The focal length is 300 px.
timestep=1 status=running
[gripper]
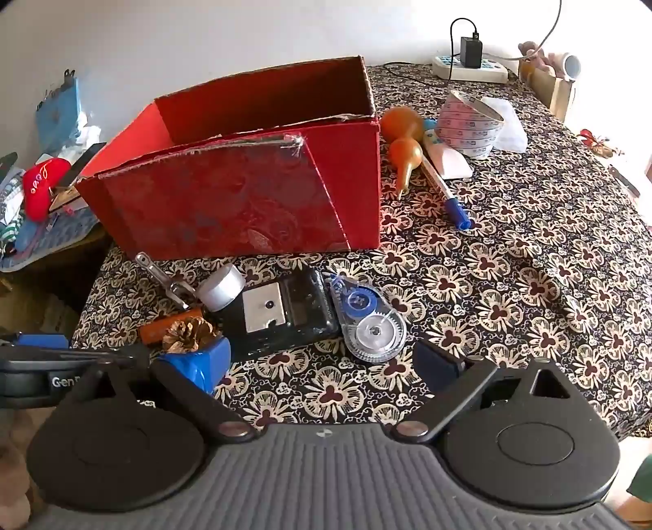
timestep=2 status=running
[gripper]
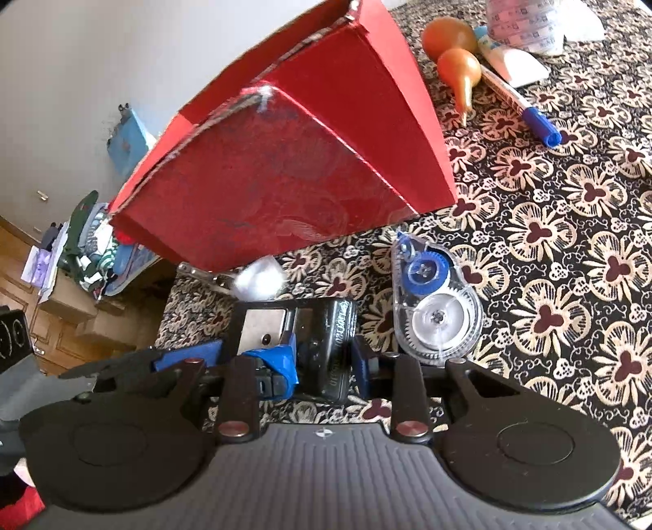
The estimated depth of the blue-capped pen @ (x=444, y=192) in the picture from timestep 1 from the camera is 29.6 centimetres.
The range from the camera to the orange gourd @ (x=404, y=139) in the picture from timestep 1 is 31.8 centimetres.
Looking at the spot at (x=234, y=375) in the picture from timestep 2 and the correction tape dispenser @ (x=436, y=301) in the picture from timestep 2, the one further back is the correction tape dispenser @ (x=436, y=301) in the picture from timestep 2.
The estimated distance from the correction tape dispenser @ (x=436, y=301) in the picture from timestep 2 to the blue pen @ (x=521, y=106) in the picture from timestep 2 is 16.1 centimetres.
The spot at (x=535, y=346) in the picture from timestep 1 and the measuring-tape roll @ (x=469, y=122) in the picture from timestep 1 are 25.0 centimetres apart.
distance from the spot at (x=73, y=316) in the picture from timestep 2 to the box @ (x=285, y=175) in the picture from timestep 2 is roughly 134.8 centimetres
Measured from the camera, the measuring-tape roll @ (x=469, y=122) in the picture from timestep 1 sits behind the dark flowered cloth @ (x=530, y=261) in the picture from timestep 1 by 5.6 centimetres.
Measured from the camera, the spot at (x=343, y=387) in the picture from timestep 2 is 12.6 centimetres away.
